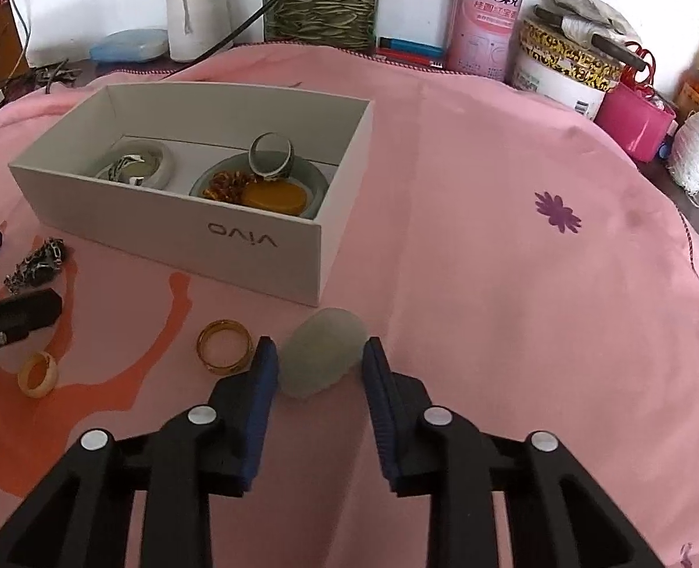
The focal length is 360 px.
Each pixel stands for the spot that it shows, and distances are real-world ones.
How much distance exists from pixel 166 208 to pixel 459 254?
128 mm

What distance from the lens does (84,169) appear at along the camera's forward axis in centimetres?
18.1

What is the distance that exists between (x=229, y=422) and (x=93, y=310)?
10.4 centimetres

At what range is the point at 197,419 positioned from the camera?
7.3 cm

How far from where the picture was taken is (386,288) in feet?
0.491

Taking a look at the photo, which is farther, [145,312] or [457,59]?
[457,59]

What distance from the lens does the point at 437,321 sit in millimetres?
142

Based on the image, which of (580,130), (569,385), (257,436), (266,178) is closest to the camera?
(257,436)

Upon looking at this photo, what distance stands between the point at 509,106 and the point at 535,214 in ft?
0.426

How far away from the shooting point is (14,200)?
0.167m

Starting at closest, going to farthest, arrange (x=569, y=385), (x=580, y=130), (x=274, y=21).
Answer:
(x=569, y=385)
(x=580, y=130)
(x=274, y=21)

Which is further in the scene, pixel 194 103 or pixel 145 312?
pixel 194 103

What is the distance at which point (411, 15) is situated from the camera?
0.973 feet

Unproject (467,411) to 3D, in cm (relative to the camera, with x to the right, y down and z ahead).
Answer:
(4.4, 4.7, 12.1)

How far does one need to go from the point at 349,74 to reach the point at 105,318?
0.254m

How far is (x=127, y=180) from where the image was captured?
0.525ft

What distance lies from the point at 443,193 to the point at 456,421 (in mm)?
140

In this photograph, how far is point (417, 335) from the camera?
13.8 cm

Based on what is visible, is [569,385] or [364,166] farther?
[364,166]

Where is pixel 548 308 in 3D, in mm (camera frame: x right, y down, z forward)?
(94, 13, 149)

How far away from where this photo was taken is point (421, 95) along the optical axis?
0.254 m

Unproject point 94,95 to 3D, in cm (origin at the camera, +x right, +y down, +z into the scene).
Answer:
(-16.6, -12.3, 16.6)

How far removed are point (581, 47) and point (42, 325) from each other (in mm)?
409
